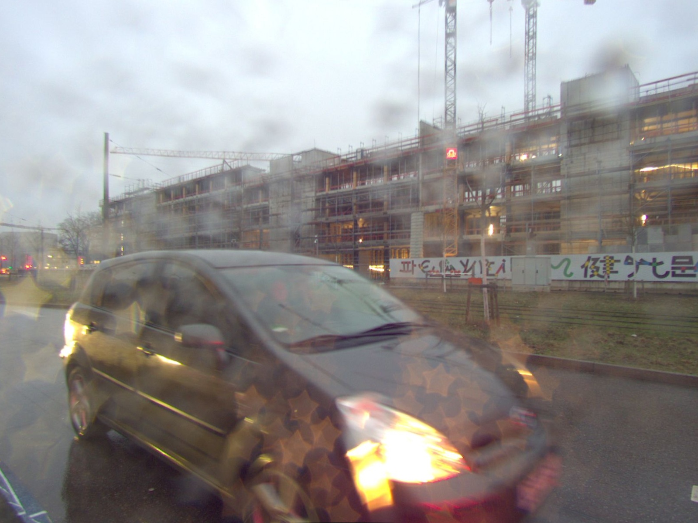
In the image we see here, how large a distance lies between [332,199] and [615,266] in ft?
130

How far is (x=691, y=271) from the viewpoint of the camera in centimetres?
2955

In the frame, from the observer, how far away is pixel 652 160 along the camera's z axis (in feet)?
138

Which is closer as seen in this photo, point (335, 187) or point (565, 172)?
point (565, 172)

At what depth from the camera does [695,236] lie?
30218mm

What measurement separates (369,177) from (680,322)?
5483cm

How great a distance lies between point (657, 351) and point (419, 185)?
47409 mm

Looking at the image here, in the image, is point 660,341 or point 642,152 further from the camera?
point 642,152

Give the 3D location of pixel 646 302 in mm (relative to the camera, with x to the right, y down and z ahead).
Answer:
(13561, 1797, 19893)

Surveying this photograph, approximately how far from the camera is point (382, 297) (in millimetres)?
3431

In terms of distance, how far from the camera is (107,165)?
27.2 metres

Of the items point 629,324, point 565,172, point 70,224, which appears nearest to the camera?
point 629,324

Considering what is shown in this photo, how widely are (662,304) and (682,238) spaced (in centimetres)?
1567

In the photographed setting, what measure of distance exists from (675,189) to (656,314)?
28887mm

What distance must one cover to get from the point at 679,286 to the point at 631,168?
38.5 ft

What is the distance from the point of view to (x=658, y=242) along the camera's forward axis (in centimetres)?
3157

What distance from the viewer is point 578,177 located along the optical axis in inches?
1616

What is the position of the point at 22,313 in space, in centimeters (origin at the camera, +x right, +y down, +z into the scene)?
(-1061, 164, 1411)

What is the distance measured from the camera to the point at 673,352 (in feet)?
22.9

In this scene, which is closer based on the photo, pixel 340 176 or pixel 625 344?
pixel 625 344

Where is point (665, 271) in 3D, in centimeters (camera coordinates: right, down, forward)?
(2226, 66, 3067)

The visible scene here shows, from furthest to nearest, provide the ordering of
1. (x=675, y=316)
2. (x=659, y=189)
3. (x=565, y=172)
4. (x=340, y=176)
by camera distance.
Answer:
(x=340, y=176)
(x=565, y=172)
(x=659, y=189)
(x=675, y=316)

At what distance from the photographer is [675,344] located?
864 centimetres
